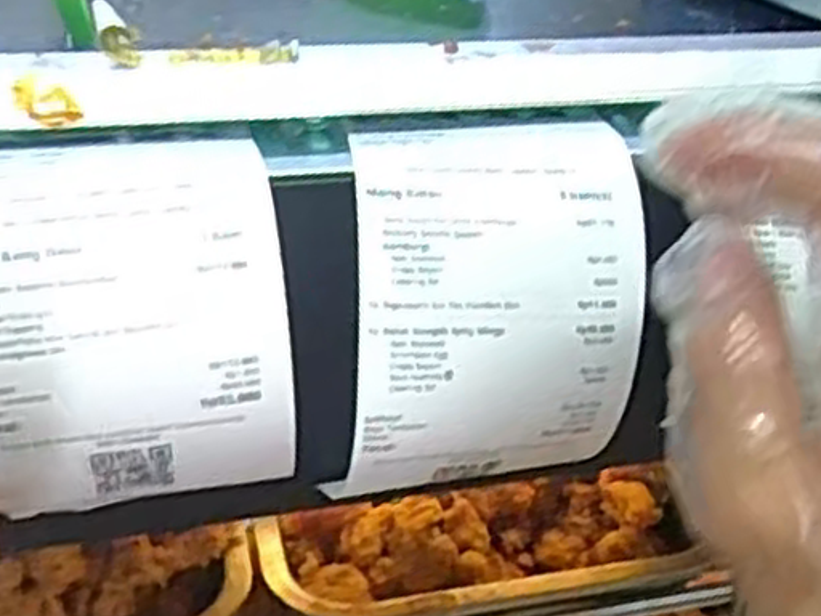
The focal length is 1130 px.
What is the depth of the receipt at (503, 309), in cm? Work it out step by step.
Edges: (482, 127), (482, 477)
True size ≈ 9.9 cm
Apparent size = 477 − 127 = 350 px
Distance from the camera = focal length × true size / apparent size = 1130 × 9.9 / 350 = 32.0 cm
